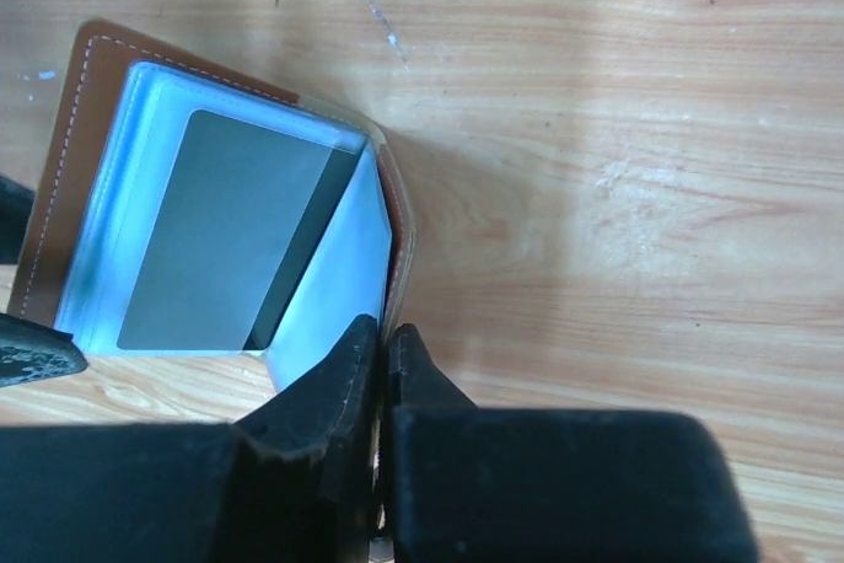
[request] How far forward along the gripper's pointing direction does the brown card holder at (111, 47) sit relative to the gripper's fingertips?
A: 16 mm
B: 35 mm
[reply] B
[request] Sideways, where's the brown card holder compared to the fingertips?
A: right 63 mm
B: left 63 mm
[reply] B
